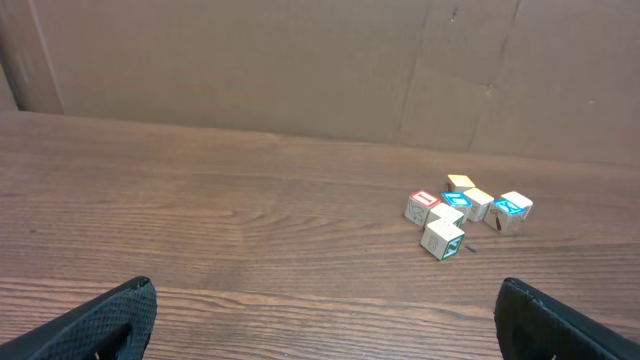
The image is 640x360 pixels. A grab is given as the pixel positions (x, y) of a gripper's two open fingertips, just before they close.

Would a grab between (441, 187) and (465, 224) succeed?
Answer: Yes

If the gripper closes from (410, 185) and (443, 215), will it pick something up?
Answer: No

